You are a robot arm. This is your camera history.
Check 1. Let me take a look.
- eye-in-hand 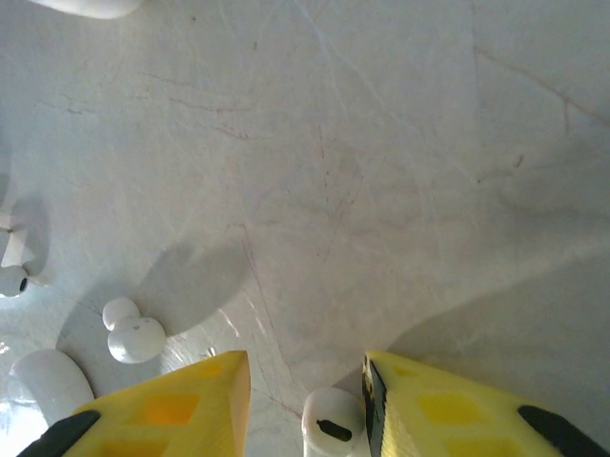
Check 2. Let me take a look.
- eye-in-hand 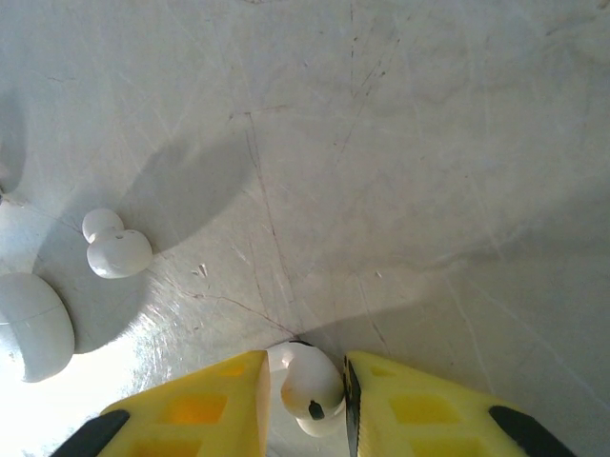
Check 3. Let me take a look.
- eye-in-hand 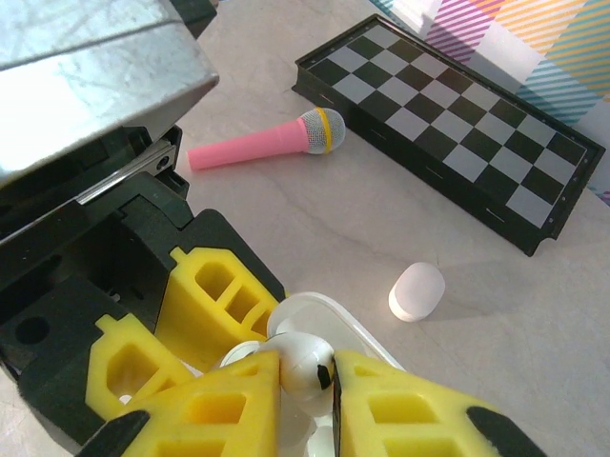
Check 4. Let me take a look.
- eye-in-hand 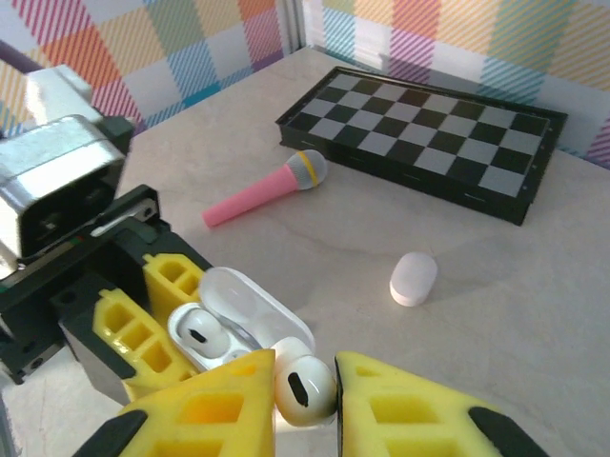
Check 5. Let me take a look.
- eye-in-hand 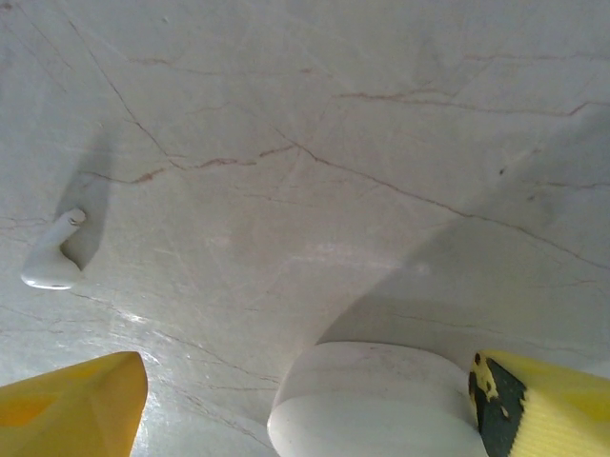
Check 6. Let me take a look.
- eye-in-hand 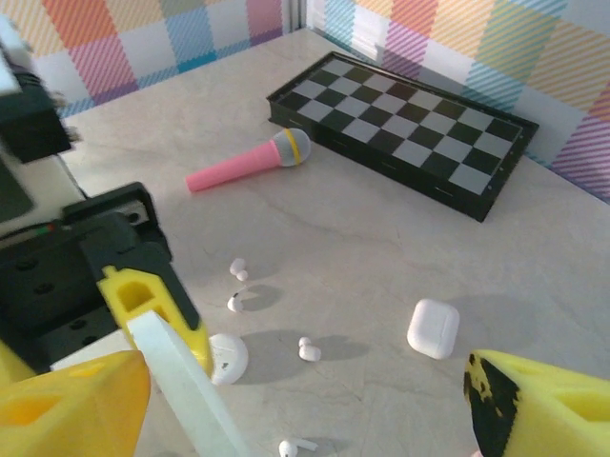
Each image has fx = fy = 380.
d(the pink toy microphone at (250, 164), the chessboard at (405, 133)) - 21.9 cm
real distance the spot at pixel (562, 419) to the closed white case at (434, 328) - 32.7 cm
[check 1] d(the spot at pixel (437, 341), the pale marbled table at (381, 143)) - 4.5 cm
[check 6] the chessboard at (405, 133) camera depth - 52.0 cm
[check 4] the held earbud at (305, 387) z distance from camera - 8.3 cm
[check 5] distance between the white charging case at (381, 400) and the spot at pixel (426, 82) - 7.6 cm
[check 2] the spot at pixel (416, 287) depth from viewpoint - 7.9 cm
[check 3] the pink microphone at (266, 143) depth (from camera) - 40.8 cm
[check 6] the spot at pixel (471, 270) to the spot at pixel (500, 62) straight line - 32.3 cm
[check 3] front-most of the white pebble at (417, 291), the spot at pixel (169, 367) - the spot at pixel (169, 367)
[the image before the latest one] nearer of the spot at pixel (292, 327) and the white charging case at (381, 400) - the white charging case at (381, 400)
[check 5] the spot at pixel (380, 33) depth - 7.9 cm
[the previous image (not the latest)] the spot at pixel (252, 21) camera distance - 8.3 cm
